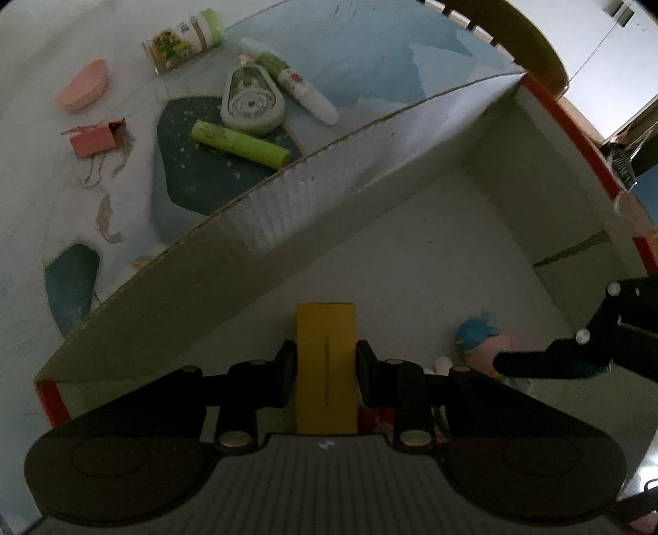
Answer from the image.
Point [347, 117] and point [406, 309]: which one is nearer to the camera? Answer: point [406, 309]
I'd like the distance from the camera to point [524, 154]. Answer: 15 cm
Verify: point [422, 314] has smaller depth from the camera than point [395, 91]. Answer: yes
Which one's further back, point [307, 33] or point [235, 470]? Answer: point [307, 33]
